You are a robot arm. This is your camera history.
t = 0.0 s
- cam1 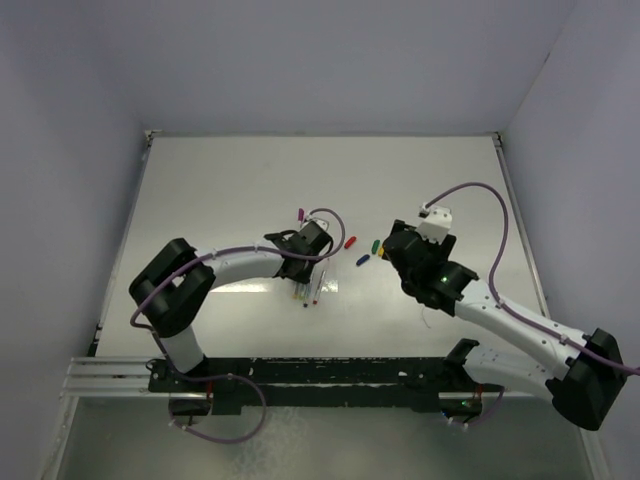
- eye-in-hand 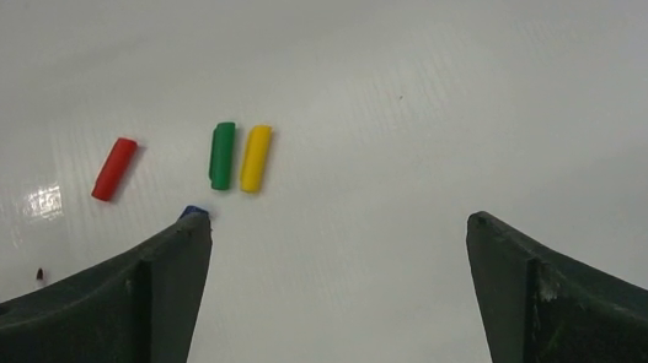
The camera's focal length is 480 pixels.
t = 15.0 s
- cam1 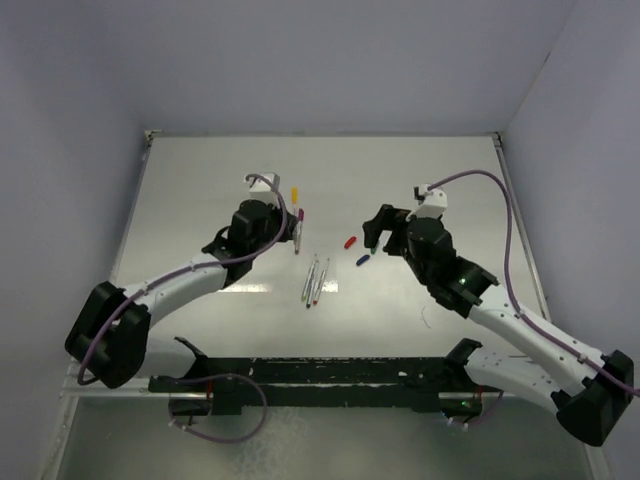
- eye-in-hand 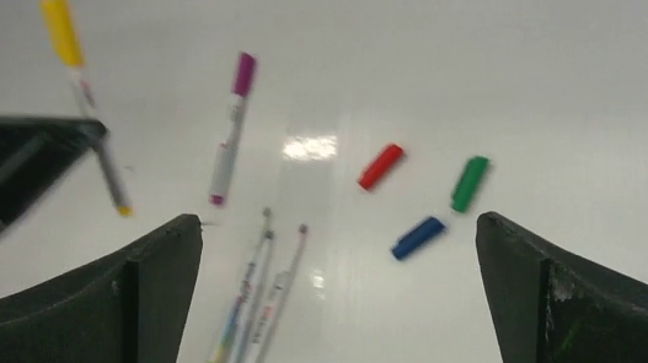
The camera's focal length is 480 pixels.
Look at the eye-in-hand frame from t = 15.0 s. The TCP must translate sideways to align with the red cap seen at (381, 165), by 3.2 centimeters right.
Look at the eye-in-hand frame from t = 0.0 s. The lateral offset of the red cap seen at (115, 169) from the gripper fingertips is 13.9 centimeters left.
